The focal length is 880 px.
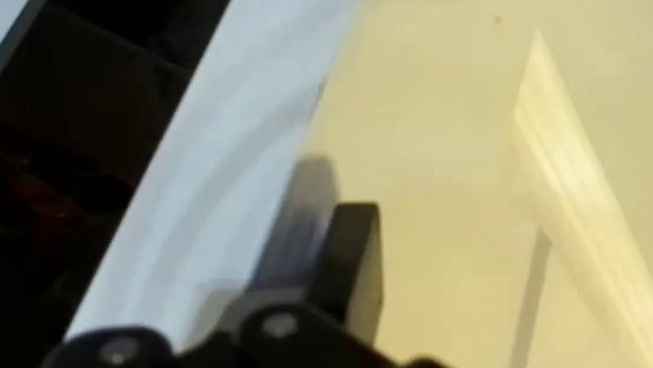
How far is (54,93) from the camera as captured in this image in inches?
28.02

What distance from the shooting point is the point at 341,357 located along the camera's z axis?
0.108 m

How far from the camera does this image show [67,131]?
71.3 cm

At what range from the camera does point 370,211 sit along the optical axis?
149 millimetres

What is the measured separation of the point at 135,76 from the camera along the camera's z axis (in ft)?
2.421

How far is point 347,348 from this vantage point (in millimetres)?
111
